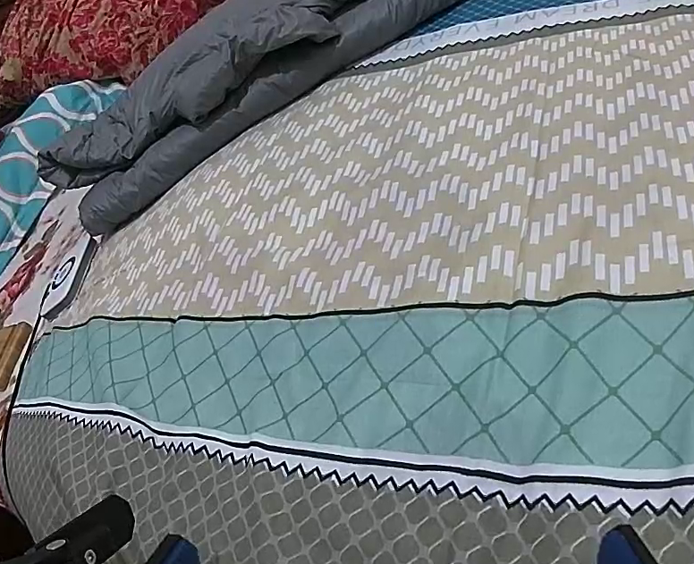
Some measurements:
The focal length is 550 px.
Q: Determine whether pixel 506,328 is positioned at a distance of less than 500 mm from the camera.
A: Yes
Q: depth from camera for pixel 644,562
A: ~80 mm
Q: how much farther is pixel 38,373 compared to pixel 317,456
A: ~189 mm
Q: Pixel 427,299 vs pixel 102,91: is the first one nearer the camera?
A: Yes
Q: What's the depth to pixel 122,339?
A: ~372 mm
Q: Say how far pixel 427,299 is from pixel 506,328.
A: ~47 mm
